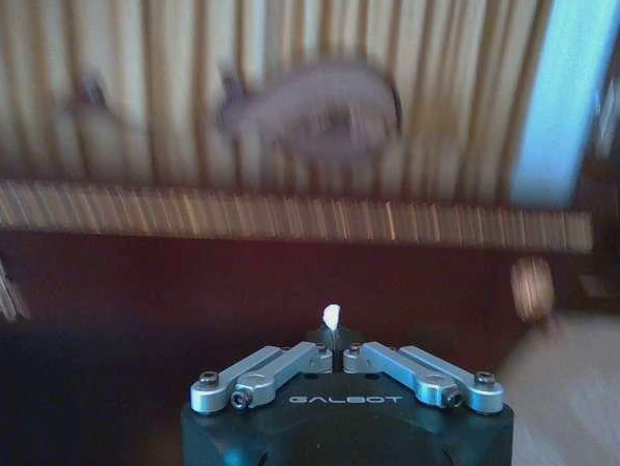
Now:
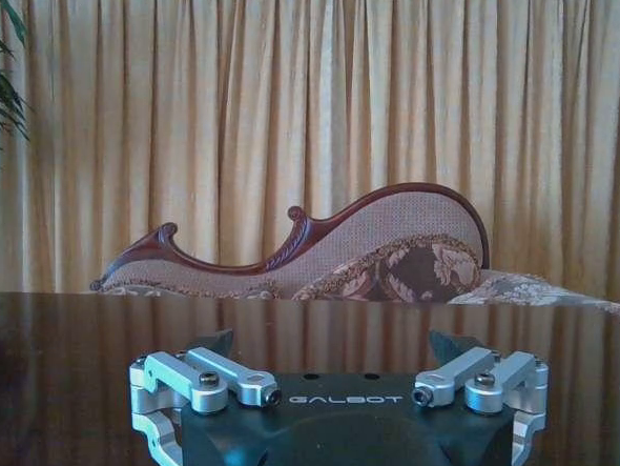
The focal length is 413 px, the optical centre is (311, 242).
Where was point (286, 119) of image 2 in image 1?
out of view
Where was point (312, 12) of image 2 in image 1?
out of view
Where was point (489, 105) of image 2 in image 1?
out of view
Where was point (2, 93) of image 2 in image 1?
out of view
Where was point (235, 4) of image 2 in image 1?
out of view
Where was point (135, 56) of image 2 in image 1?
out of view
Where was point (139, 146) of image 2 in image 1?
out of view
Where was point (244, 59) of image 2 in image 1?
out of view
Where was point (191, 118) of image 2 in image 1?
out of view
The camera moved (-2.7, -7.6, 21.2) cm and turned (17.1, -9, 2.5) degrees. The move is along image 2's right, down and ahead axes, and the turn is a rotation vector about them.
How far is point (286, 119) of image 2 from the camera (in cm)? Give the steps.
In image 1: out of view, so can't triangulate
Depth by eye ≈ 227.4 cm
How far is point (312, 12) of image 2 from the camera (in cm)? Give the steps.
In image 1: out of view, so can't triangulate
Depth by eye ≈ 222.5 cm
